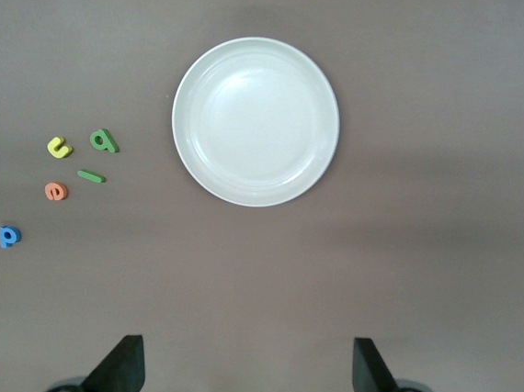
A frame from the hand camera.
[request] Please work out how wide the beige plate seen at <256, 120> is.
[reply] 20.1 cm
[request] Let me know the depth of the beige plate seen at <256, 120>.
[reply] 44.5 cm
